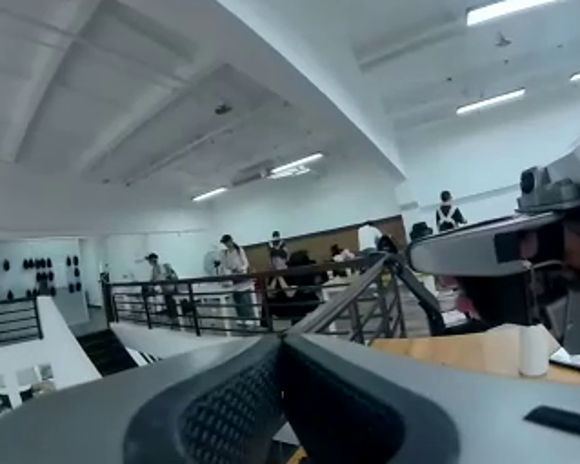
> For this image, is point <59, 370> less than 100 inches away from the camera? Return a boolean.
False
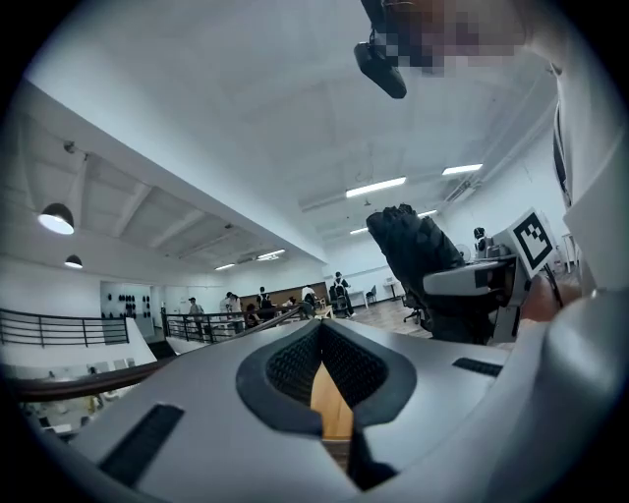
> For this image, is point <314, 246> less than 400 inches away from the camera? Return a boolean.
True
